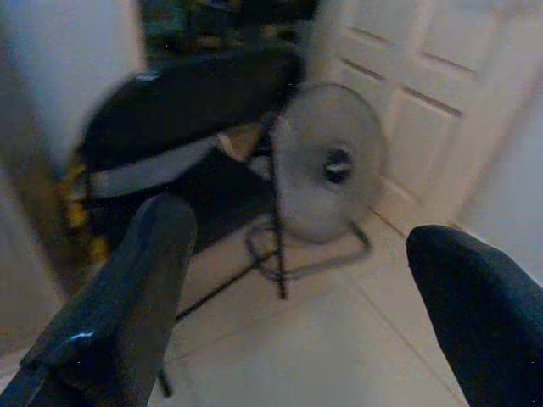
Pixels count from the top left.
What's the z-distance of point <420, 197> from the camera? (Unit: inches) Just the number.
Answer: 44.1
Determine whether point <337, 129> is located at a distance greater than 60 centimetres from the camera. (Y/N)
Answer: Y.
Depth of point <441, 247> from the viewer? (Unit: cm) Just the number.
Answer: 8.8
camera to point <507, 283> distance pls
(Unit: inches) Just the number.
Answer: 2.7
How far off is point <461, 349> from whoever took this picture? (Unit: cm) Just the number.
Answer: 7.7
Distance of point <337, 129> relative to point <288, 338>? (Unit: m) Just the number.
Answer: 0.554
